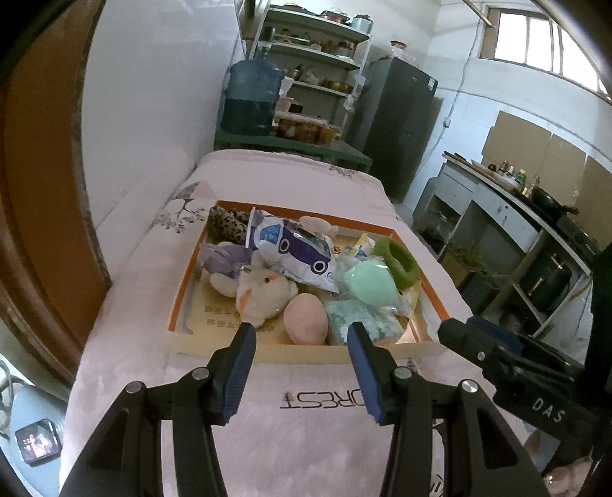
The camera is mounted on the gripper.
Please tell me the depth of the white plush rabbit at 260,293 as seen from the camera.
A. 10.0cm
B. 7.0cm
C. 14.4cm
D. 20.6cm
D
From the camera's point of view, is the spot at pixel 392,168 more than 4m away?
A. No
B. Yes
A
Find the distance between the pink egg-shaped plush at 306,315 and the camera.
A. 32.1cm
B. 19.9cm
B
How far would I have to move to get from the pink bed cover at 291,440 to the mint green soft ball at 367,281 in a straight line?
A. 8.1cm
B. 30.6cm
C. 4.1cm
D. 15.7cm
D
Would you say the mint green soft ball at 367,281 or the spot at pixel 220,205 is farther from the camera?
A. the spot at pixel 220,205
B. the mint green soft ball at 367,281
A
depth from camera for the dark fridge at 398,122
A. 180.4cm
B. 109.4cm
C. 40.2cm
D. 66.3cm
A
